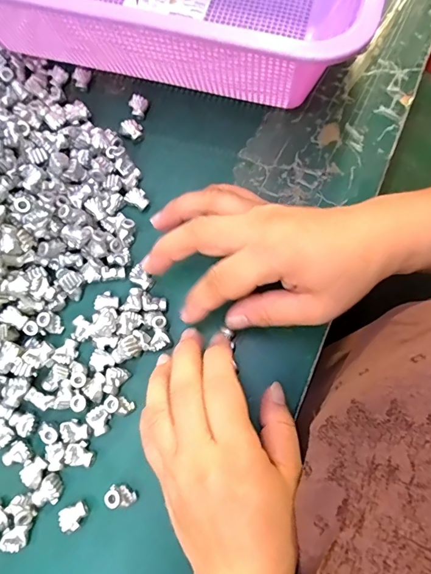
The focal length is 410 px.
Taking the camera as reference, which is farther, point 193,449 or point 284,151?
point 284,151

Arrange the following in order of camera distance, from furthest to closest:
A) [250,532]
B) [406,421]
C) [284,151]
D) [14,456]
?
[284,151], [14,456], [250,532], [406,421]

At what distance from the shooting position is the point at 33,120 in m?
0.305

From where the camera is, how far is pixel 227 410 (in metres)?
0.218

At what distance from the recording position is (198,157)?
32.0 centimetres

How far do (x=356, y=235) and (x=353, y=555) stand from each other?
153 mm

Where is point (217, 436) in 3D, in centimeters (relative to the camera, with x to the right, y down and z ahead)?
(0.1, 7.7, 21.3)

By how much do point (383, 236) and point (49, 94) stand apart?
0.894 feet

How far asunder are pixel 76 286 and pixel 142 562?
17.8 centimetres

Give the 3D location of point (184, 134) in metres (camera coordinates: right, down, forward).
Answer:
(-0.024, -0.120, 0.324)

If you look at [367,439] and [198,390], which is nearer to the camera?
[367,439]

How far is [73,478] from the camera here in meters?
0.260

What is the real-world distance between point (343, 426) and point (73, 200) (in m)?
0.218

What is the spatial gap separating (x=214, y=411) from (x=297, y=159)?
196 millimetres

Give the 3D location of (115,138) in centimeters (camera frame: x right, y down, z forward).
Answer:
(-7.4, -11.0, 30.6)

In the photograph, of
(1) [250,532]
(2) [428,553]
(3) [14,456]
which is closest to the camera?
(2) [428,553]

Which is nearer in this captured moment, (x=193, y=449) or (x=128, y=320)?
(x=193, y=449)

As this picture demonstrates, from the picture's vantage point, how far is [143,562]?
9.84 inches

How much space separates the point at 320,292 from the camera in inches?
9.08

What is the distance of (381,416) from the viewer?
18.1 cm

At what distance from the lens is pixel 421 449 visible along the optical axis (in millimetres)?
159

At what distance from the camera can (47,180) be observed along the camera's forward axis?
282 mm

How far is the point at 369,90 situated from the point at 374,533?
30.2 centimetres
